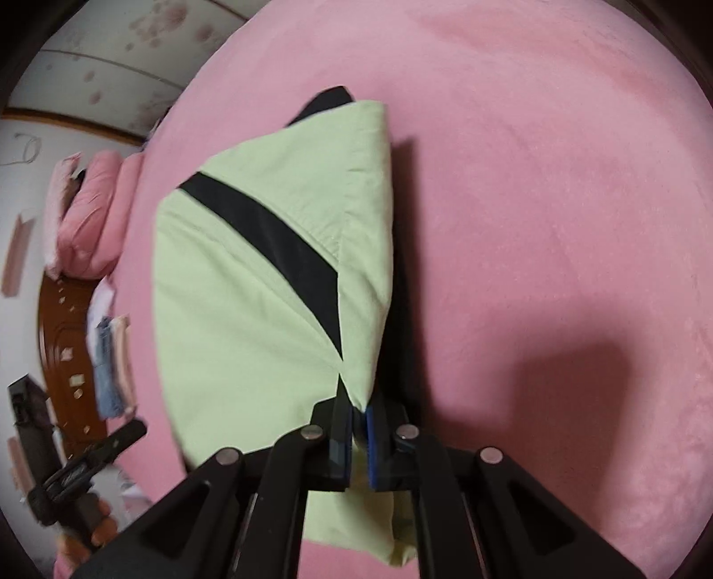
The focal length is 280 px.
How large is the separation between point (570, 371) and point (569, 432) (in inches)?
1.08

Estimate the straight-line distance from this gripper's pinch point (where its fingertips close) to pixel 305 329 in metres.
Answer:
0.04

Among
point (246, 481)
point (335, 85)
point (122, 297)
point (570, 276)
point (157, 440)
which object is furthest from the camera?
point (122, 297)

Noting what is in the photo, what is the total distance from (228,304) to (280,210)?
7.3 centimetres

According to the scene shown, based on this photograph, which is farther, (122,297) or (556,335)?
(122,297)

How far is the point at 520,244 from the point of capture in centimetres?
9.9

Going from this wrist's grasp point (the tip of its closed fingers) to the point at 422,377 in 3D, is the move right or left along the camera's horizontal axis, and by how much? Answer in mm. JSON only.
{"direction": "right", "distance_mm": 29}

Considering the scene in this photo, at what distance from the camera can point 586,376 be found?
0.263ft

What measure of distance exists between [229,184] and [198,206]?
4.1cm

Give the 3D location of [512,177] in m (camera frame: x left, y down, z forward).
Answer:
(-0.072, -0.060, 0.101)

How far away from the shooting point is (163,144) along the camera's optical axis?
683 millimetres

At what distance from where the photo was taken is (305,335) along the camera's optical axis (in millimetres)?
146

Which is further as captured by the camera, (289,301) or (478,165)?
(289,301)

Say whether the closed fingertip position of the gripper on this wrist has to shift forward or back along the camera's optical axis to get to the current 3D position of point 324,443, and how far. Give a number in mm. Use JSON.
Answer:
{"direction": "back", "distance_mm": 53}

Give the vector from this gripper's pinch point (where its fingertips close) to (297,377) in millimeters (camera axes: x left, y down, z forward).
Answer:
(34, 3, 21)

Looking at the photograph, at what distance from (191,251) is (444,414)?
224mm

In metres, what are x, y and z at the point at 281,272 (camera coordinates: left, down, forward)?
(0.043, -0.021, 0.155)

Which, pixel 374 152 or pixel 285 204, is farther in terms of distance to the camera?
pixel 285 204

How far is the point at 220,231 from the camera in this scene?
0.19 metres

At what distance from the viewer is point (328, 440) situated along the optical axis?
0.08 metres

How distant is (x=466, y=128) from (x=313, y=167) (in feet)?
0.31

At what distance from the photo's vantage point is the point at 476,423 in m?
0.11

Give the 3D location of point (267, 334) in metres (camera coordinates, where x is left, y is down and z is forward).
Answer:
(0.054, 0.016, 0.159)

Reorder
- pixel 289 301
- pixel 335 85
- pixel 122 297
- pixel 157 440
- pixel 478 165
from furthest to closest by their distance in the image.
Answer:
1. pixel 122 297
2. pixel 157 440
3. pixel 335 85
4. pixel 289 301
5. pixel 478 165

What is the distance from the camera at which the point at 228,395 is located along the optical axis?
0.18 meters

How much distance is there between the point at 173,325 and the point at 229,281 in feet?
0.31

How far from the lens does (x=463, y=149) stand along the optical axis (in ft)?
0.39
